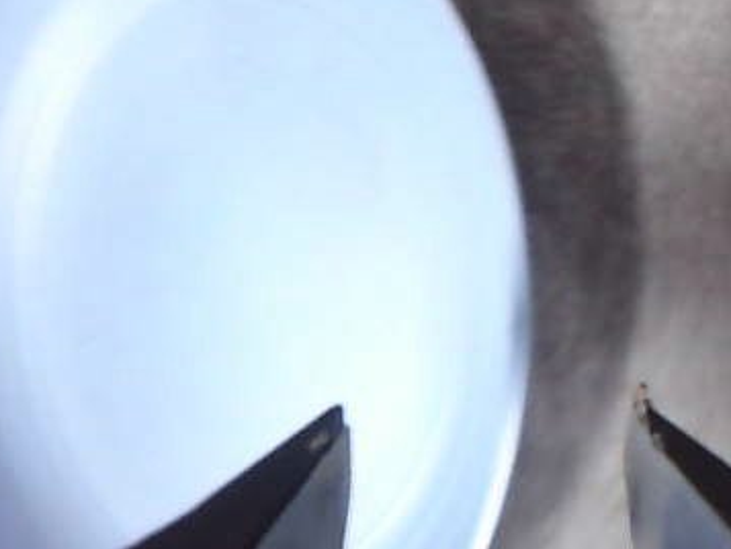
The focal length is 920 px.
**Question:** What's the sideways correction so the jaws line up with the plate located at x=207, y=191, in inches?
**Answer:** 3 inches left

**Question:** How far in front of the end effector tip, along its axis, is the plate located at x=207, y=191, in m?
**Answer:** 0.11 metres

